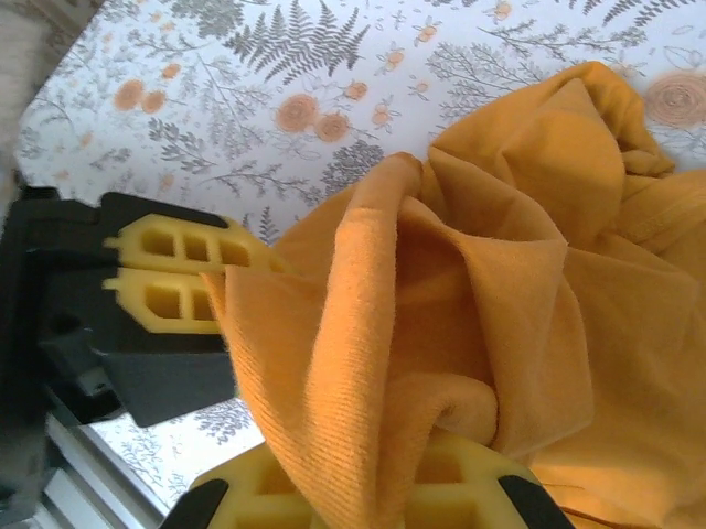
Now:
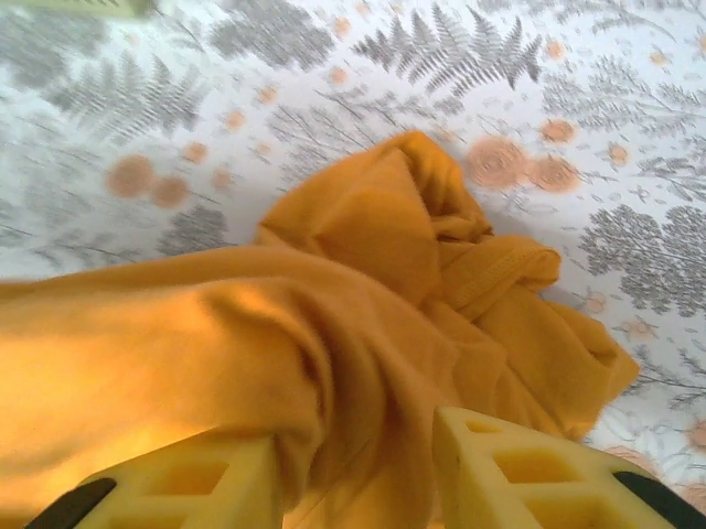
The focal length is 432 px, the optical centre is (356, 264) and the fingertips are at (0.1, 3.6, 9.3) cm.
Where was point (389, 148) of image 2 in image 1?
[567, 78]
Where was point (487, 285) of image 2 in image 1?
[669, 222]
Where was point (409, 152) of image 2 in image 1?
[588, 83]
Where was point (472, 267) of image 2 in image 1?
[653, 202]
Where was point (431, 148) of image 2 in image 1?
[613, 79]
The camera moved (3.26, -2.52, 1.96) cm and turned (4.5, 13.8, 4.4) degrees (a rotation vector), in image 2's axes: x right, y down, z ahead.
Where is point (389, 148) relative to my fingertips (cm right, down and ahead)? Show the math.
Match in image 1: (567, 78)
Lens distortion: small
Without the rotation = (567, 78) rotated by (-4.5, -13.8, -4.4) degrees = (434, 119)
Shift in x = 434 - 389 = 45 px
Pixels from centre = 434 - 356 = 78 px
Depth = (focal length * move right - pixels from centre * move ahead) / shift = (432 * 3.26 - 78 * 1.96) / 45 = (1408.32 - 152.88) / 45 = 1255.44 / 45 = 27.9 cm
Right of the camera = (x - centre x) * depth / focal length = (389 - 356) * 27.9 / 432 = 2.1 cm
Down from the camera = (y - centre y) * depth / focal length = (148 - 264) * 27.9 / 432 = -7.5 cm
Offset = (right, down, depth) - fingertips = (2.1, -7.5, 27.9) - (0.1, 3.6, 9.3) = (2.0, -11.1, 18.6) cm
Would the fingertips close on that exact spot? no
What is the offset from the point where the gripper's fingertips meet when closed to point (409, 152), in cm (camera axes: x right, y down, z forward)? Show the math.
Match in image 1: (588, 83)
Lens distortion: small
Without the rotation = (588, 83) rotated by (-4.5, -13.8, -4.4) degrees = (452, 124)
Shift in x = 452 - 409 = 43 px
Pixels from centre = 452 - 356 = 96 px
Depth = (focal length * move right - pixels from centre * move ahead) / shift = (432 * 3.26 - 96 * 1.96) / 43 = (1408.32 - 188.16) / 43 = 1220.16 / 43 = 28.4 cm
Right of the camera = (x - centre x) * depth / focal length = (409 - 356) * 28.4 / 432 = 3.5 cm
Down from the camera = (y - centre y) * depth / focal length = (152 - 264) * 28.4 / 432 = -7.4 cm
Offset = (right, down, depth) - fingertips = (3.5, -7.4, 28.4) - (0.1, 3.6, 9.3) = (3.4, -11.0, 19.1) cm
Would the fingertips close on that exact spot? no
